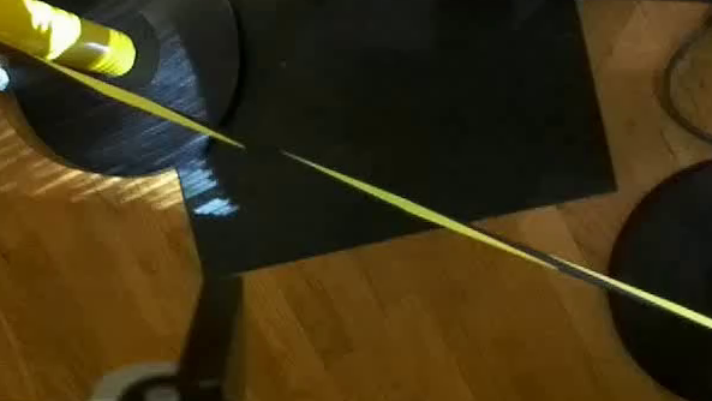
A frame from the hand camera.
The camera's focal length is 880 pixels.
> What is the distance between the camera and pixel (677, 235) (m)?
1.083 m
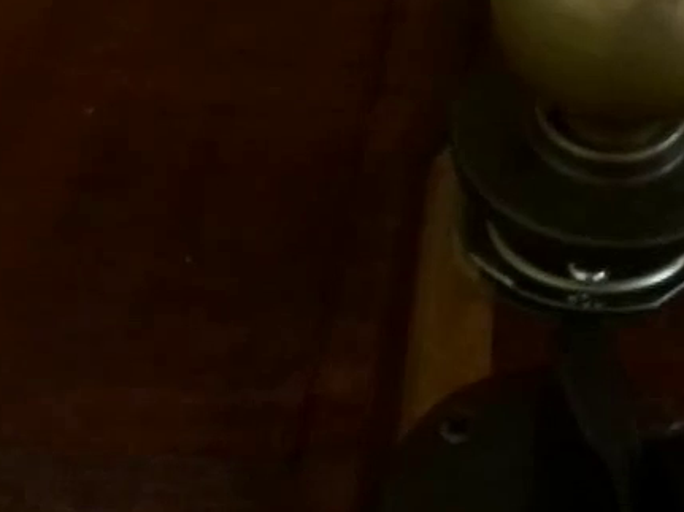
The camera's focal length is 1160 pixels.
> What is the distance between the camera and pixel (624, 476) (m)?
0.161 m
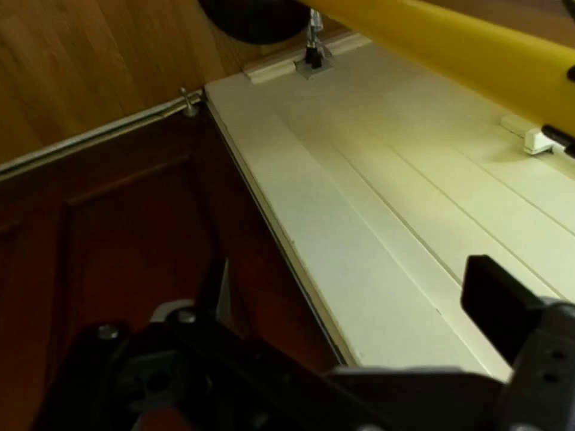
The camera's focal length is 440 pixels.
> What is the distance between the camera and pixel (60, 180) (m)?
1.014 m
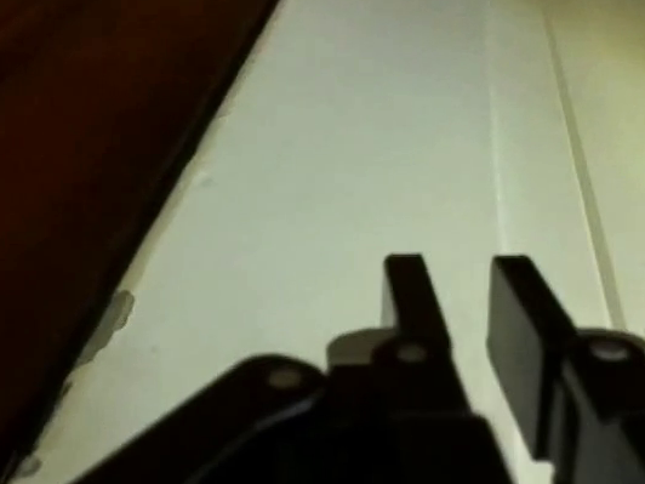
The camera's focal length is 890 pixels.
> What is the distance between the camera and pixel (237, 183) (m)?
0.289 m
